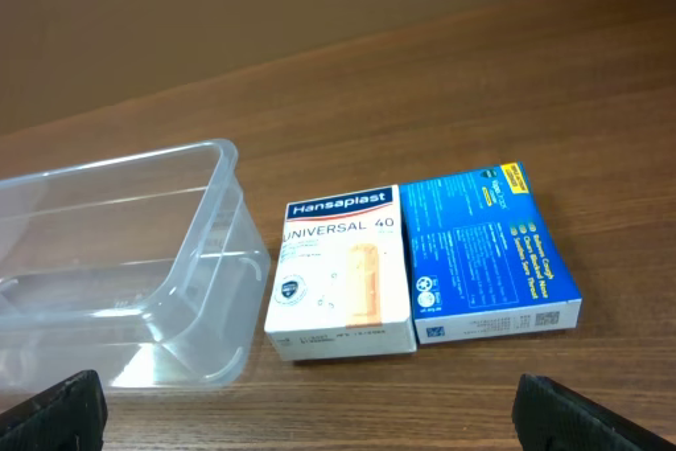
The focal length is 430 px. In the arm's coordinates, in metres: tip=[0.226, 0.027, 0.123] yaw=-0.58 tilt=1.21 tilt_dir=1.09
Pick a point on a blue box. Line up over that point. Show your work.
Blue box: pixel (493, 288)
Going straight down, the gripper lands: below the picture
Error right in the picture ≈ 0.063 m
Error up in the picture ≈ 0.094 m
Picture right, in the arm's axes = (cos(yaw), sin(yaw)) = (cos(-0.58), sin(-0.58)) = (0.836, -0.548)
Picture up, in the arm's axes = (-sin(yaw), cos(yaw)) = (0.548, 0.836)
Move = error right · picture right + error up · picture up = 0.063 · (0.836, -0.548) + 0.094 · (0.548, 0.836) = (0.104, 0.044) m
New position = tip + move = (0.226, 0.027) + (0.104, 0.044) = (0.330, 0.071) m
Distance to move = √(0.104² + 0.044²) = 0.113 m
Already lined up (within 0.02 m)? 0.113 ≥ 0.02, so no
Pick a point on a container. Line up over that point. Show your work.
Container: pixel (85, 266)
Going straight down, the gripper lands: below the picture
Error right in the picture ≈ -0.258 m
Error up in the picture ≈ 0.206 m
Picture right, in the arm's axes = (cos(yaw), sin(yaw)) = (cos(-0.58), sin(-0.58)) = (0.836, -0.548)
Picture up, in the arm's axes = (-sin(yaw), cos(yaw)) = (0.548, 0.836)
Move = error right · picture right + error up · picture up = -0.258 · (0.836, -0.548) + 0.206 · (0.548, 0.836) = (-0.103, 0.314) m
New position = tip + move = (0.226, 0.027) + (-0.103, 0.314) = (0.123, 0.341) m
Distance to move = √((-0.103)² + 0.314²) = 0.330 m
Already lined up (within 0.02 m)? 0.330 ≥ 0.02, so no
